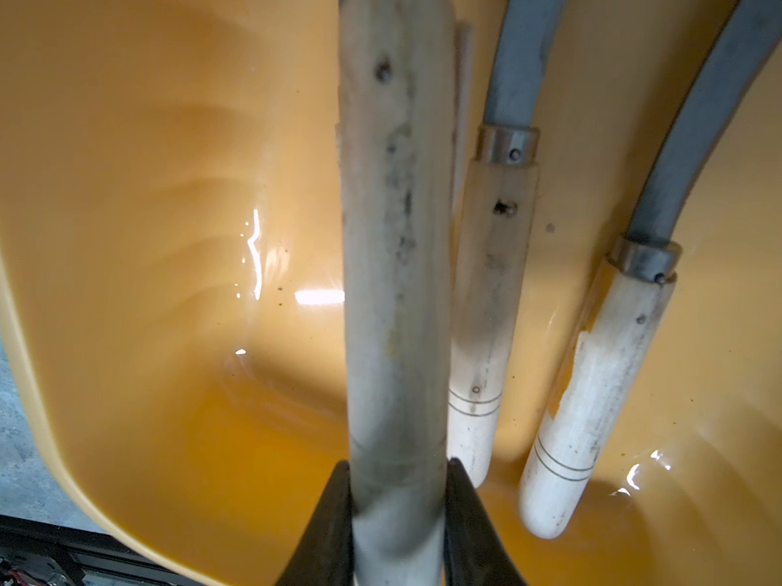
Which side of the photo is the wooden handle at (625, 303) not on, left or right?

Left.

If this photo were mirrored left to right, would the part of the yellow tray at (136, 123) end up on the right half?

Yes.

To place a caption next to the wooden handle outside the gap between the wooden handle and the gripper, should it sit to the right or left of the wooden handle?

Right.

